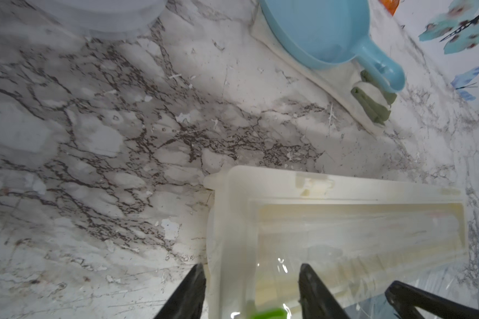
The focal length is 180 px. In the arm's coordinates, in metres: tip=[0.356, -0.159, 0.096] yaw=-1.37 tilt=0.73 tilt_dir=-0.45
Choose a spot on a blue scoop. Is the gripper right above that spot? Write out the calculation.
Blue scoop: pixel (320, 30)
Going straight down, the gripper lands at: (242, 265)
Offset right in the picture ≈ 0.137 m
Offset up in the picture ≈ 0.224 m
Picture right, in the arm's axes = (cos(yaw), sin(yaw)) = (cos(-1.37), sin(-1.37)) = (0.199, -0.980)
Picture up, in the arm's axes = (-sin(yaw), cos(yaw)) = (0.980, 0.199)
Move = offset right × picture right + offset up × picture up = 0.137 × (0.199, -0.980) + 0.224 × (0.980, 0.199) = (0.247, -0.090) m
New position = tip + move = (0.356, -0.159) + (0.247, -0.090) = (0.603, -0.249) m
Distance to move = √(0.247² + (-0.090)²) = 0.263 m
Lined up (within 0.02 m)? 0.263 ≥ 0.02, so no
